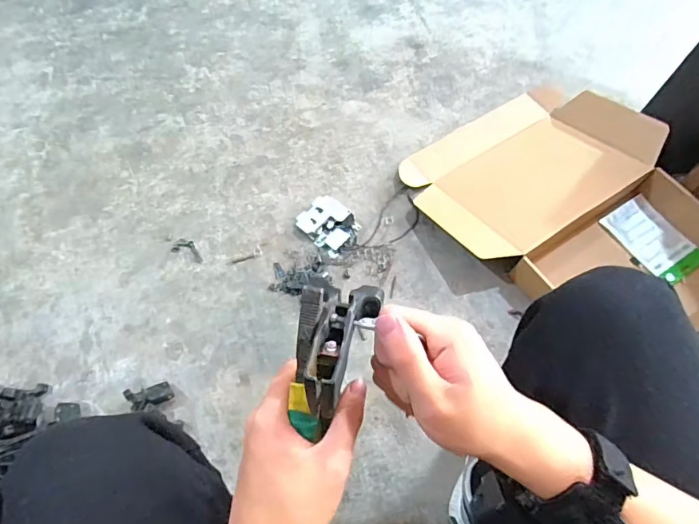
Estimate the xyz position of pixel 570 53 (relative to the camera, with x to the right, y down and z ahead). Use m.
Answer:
(0.565, -0.534, 1.200)

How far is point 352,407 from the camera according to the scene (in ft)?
0.986

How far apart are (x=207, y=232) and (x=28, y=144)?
1.715ft

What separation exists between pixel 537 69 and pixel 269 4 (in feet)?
2.389

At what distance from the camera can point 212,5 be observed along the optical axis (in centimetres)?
123.8

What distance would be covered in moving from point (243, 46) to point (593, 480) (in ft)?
3.953

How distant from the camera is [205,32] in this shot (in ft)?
3.908

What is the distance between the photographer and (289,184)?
3.278 ft

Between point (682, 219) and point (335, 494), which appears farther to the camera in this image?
point (682, 219)

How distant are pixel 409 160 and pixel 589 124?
1.334 feet

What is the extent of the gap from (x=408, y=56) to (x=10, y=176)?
38.97 inches

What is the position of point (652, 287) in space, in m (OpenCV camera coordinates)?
(0.236, 0.020, 0.370)

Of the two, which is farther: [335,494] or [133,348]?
[133,348]

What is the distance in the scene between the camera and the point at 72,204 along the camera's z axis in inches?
38.48

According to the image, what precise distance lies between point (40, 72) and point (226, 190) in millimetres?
632

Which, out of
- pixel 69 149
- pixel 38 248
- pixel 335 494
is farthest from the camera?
pixel 69 149

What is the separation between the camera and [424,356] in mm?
257

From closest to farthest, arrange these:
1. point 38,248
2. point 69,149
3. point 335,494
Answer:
1. point 335,494
2. point 38,248
3. point 69,149

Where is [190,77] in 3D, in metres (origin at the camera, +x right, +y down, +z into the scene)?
(-0.401, -0.464, 1.126)

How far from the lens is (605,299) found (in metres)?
0.359

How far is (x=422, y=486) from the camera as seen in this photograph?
0.766 meters

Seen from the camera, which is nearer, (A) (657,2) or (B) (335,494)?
(B) (335,494)

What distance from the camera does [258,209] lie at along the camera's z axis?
0.974 metres
